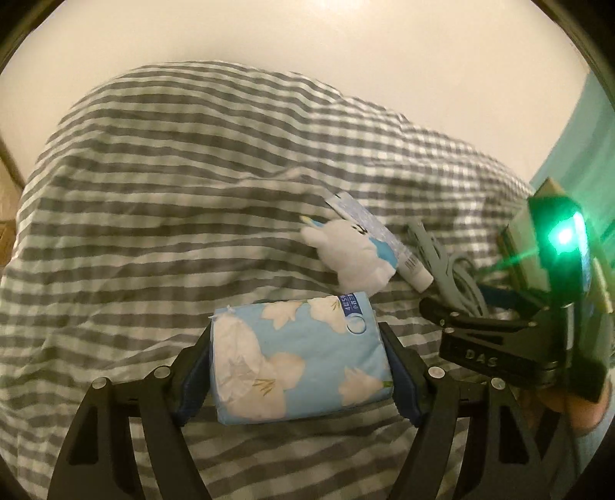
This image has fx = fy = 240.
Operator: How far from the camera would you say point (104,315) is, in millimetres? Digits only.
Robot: 115
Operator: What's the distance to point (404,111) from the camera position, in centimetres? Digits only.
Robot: 25
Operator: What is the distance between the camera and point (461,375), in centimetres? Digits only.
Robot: 13
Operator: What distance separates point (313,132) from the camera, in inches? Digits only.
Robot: 8
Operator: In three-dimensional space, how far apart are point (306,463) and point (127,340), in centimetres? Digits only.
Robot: 12
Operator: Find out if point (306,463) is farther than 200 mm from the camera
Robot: no
